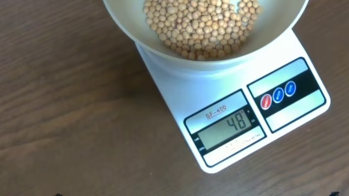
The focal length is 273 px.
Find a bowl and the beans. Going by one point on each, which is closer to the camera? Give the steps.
Bowl: pixel (120, 11), depth ≈ 21.7 cm
Beans: pixel (199, 11), depth ≈ 25.8 cm
Depths: 21.7 < 25.8
Closer to the camera: bowl
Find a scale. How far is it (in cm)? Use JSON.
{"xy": [257, 112], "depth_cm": 27.5}
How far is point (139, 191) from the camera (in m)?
0.28
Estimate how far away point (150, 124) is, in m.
0.29
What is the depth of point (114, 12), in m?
0.20
